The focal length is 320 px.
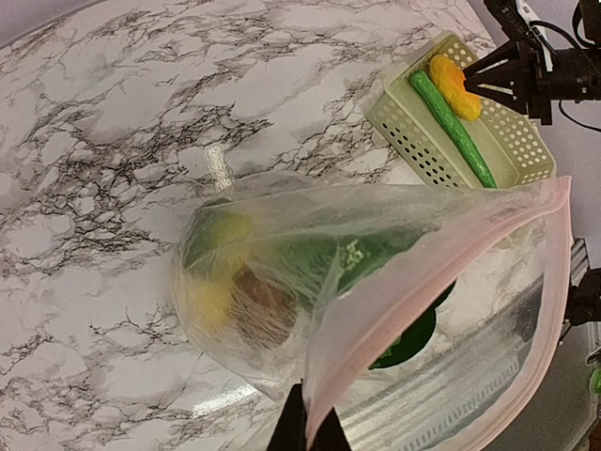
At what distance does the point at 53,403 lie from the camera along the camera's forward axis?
0.916ft

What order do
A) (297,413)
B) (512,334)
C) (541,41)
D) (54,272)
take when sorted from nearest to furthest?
1. (297,413)
2. (541,41)
3. (54,272)
4. (512,334)

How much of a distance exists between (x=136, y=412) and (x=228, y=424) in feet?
0.38

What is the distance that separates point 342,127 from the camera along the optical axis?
1.352ft

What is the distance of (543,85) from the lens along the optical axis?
0.23 metres

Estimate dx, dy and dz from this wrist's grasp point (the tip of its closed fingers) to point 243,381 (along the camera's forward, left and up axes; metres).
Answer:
(0.252, 0.076, -0.124)

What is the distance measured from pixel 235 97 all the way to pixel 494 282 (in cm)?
48.0

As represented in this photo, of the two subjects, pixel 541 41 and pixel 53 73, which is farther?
pixel 53 73

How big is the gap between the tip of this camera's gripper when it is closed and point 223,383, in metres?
0.29

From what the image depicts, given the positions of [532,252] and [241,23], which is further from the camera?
[532,252]

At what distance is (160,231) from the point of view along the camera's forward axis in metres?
0.34

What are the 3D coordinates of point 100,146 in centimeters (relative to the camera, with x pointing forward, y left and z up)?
(33.2, 25.9, 10.8)

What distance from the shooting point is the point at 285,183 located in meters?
0.38

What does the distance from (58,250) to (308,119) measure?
1.192ft

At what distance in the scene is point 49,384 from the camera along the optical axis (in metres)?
0.28

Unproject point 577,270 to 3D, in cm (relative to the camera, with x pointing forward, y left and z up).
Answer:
(52.7, -60.8, -8.5)

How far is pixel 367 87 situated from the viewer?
43.1 centimetres

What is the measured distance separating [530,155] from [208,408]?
0.62 m

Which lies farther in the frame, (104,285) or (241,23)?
(241,23)

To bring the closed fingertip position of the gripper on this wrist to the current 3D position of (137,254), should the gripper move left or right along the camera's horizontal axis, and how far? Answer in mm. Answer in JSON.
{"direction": "left", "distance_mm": 197}

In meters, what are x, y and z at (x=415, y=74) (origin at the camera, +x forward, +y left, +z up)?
(0.423, -0.166, 0.239)

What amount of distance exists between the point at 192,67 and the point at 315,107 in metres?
0.18

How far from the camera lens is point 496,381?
1.427ft

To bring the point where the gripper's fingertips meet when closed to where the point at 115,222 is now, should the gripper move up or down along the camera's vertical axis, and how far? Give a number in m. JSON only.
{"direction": "up", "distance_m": 0.065}

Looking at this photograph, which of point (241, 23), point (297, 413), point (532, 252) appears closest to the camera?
point (297, 413)

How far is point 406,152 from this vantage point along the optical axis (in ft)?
1.36

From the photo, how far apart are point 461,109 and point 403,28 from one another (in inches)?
7.35
